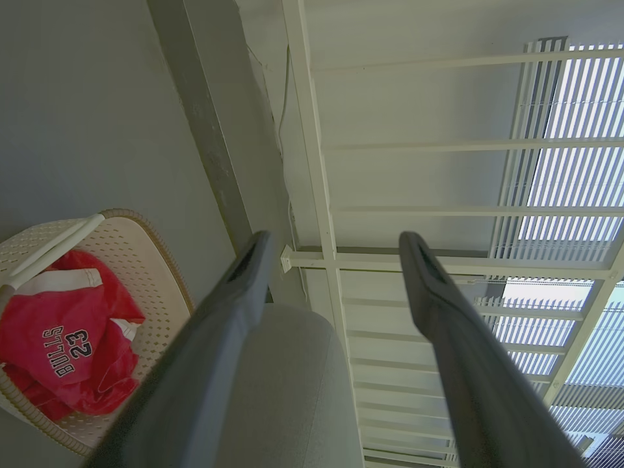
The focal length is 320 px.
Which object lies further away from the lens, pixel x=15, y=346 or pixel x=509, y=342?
pixel x=509, y=342

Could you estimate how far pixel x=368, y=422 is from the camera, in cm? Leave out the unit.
167.4

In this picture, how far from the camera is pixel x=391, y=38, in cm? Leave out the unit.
80.3

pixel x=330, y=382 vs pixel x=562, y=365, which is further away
pixel x=562, y=365

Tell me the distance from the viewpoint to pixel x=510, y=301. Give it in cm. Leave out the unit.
110.3

